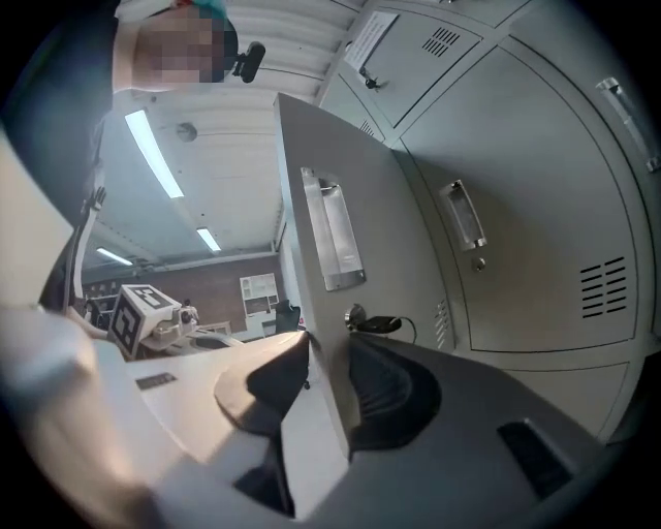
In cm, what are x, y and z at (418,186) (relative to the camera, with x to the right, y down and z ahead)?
(16.3, -13.4, 24.7)

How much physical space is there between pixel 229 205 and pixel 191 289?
2847 millimetres

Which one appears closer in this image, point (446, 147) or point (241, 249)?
point (446, 147)

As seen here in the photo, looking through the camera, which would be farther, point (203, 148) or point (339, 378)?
point (203, 148)

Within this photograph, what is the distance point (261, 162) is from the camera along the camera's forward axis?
1.838 m

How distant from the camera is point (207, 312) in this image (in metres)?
3.376

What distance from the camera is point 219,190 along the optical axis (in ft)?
6.670

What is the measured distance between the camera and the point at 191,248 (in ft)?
10.573

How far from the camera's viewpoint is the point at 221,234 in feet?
10.211

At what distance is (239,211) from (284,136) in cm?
315.1

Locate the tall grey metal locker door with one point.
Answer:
(341,165)

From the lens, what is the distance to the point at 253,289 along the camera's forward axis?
374.2cm

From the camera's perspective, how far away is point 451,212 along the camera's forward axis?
0.203 m

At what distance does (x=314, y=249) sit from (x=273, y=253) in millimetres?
4153

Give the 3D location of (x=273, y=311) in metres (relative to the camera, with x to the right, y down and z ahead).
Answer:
(-1.441, 1.313, 3.731)

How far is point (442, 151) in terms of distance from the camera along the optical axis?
190 mm

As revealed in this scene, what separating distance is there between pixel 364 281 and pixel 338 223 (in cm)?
5.1

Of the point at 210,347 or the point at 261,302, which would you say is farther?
the point at 261,302
